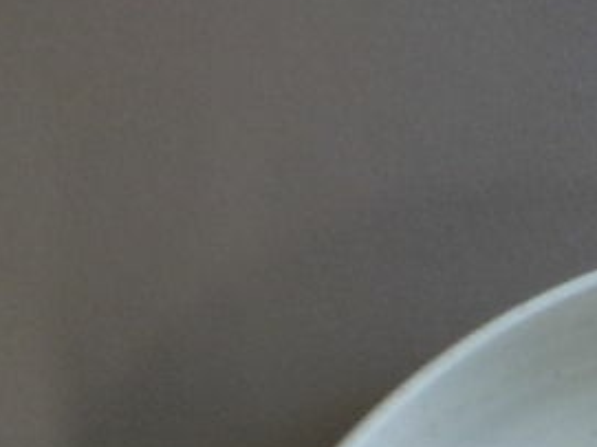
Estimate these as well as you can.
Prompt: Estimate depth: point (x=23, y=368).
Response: The distance from the camera to point (x=23, y=368) is 152 millimeters.

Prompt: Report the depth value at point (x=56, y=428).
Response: The distance from the camera to point (x=56, y=428) is 152 millimeters.

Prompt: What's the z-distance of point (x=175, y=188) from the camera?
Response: Point (x=175, y=188) sits 159 millimeters from the camera.

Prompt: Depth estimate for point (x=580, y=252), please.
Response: The depth of point (x=580, y=252) is 174 millimeters.

